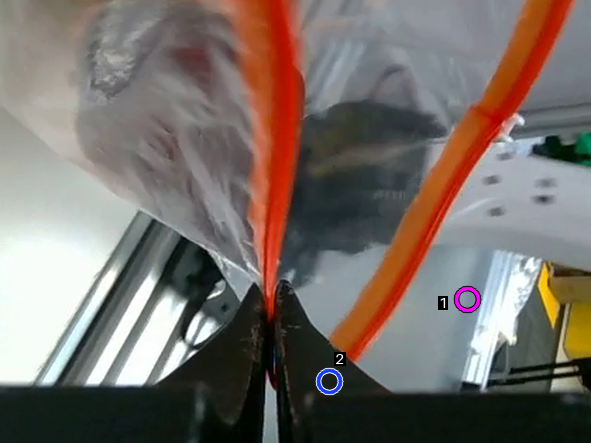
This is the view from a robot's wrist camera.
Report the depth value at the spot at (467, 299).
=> 77.3 cm, roughly.
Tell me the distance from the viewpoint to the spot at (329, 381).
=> Depth: 8.2 cm.
